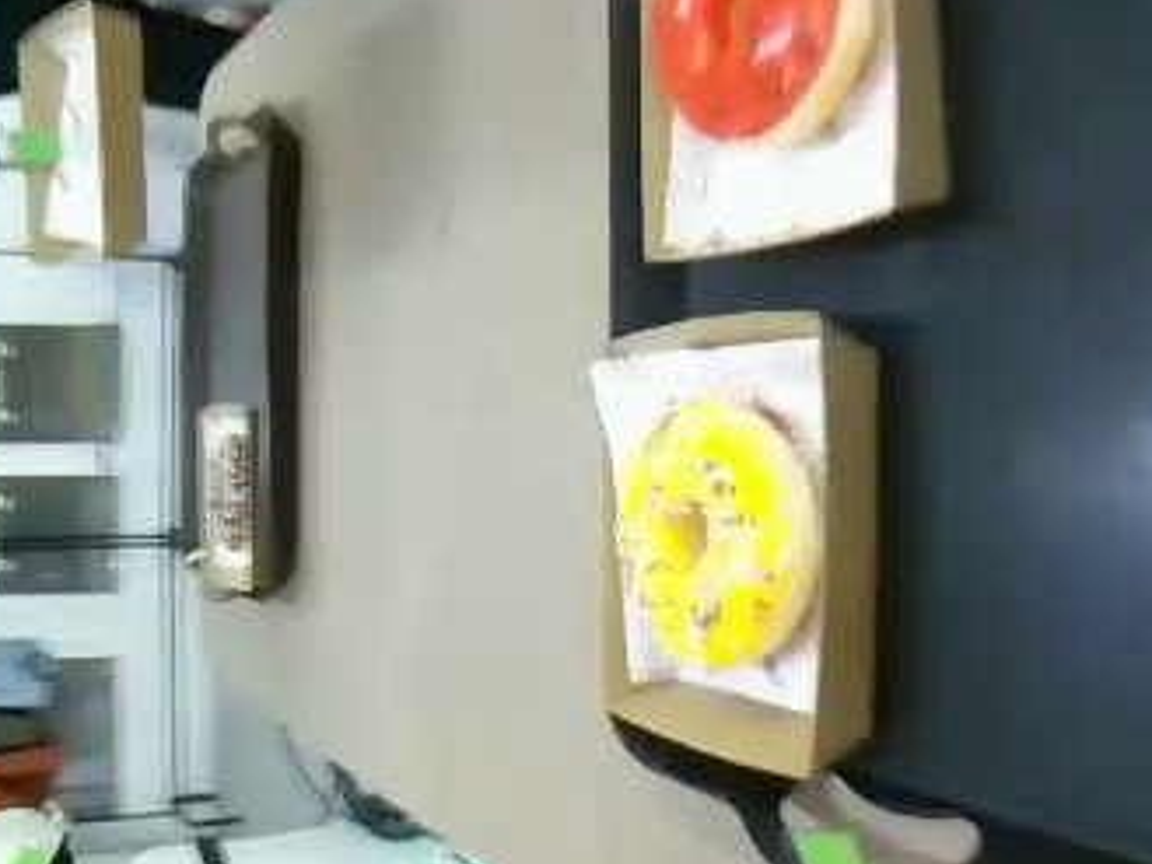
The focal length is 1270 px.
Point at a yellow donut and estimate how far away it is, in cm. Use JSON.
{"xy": [723, 505], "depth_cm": 40.7}
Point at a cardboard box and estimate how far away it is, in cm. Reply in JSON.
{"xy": [768, 739], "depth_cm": 39.2}
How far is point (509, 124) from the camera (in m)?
0.622
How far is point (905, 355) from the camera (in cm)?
37.3
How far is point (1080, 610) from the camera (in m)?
0.311
